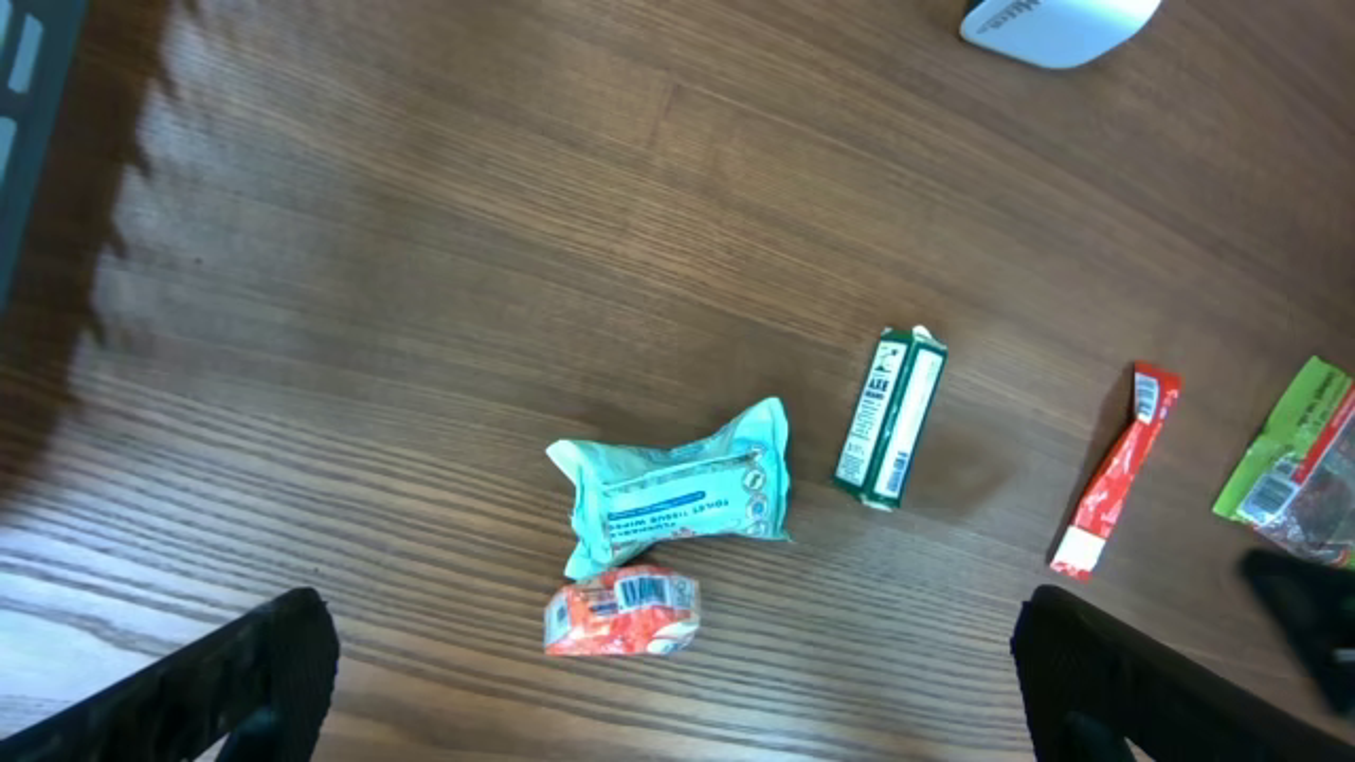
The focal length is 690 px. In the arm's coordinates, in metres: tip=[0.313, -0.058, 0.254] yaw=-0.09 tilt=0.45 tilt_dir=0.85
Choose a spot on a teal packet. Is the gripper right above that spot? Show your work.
Teal packet: pixel (703, 487)
Going straight down, the gripper lands at: (535, 399)
Offset right in the image ≈ 0.077 m
Offset up in the image ≈ -0.040 m
Image right, in the arm's axes = (cos(yaw), sin(yaw)) = (cos(-0.09), sin(-0.09)) = (0.996, -0.090)
Image up, in the arm's axes = (-sin(yaw), cos(yaw)) = (0.090, 0.996)
Move = offset right × image right + offset up × image up = 0.077 × (0.996, -0.090) + (-0.040) × (0.090, 0.996) = (0.073, -0.047) m
Target = tip + move = (0.313, -0.058) + (0.073, -0.047) = (0.386, -0.105) m
Length of the move = √(0.073² + (-0.047)²) = 0.087 m
Lined up (within 0.02 m)? 0.087 ≥ 0.02, so no
